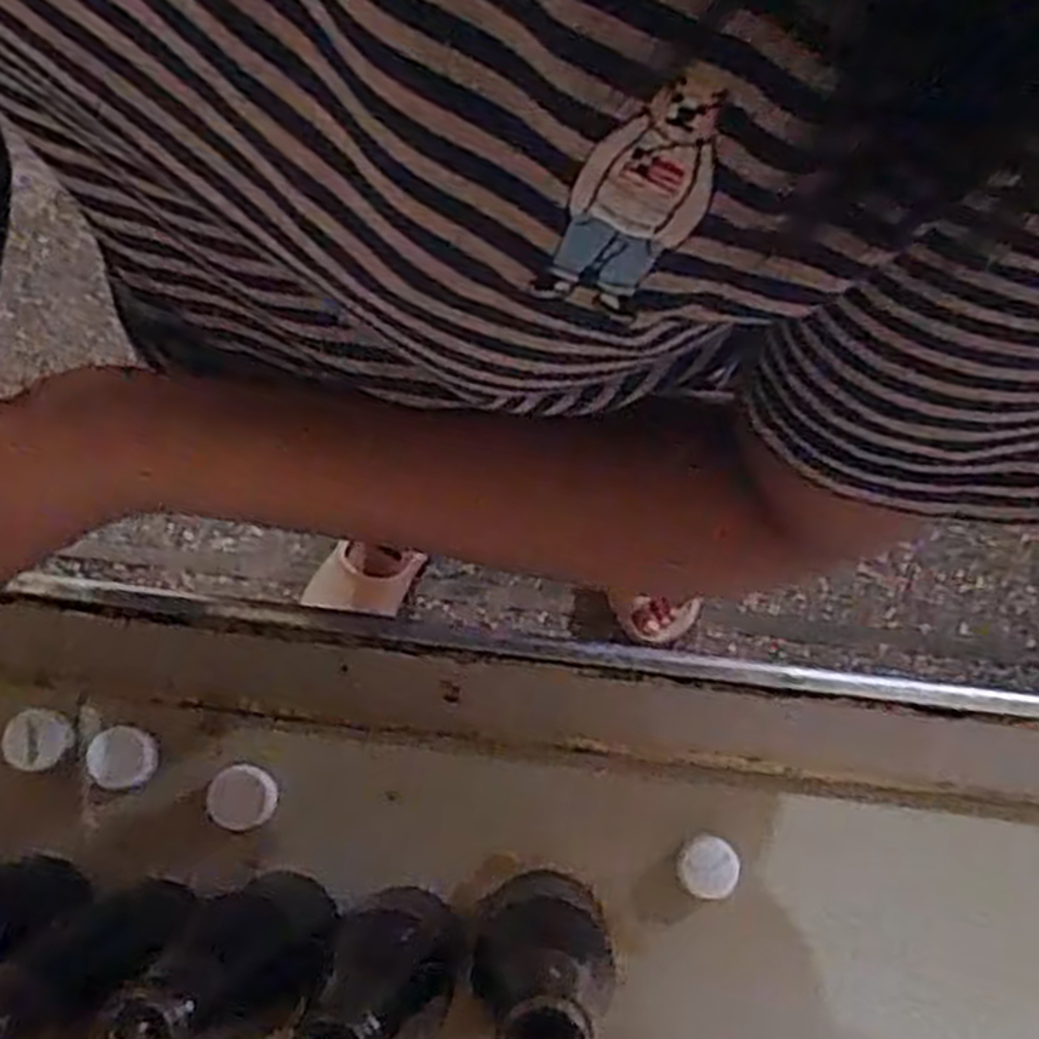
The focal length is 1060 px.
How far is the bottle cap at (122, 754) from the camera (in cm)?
54.4
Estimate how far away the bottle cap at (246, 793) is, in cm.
54.0
